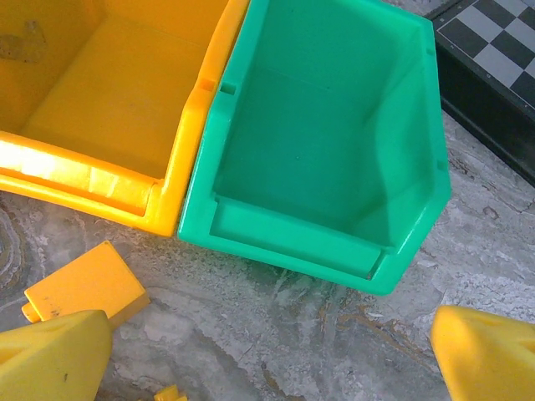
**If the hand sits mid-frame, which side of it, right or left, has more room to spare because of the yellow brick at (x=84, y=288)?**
right

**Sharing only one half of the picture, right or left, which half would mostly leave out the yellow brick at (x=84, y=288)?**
right

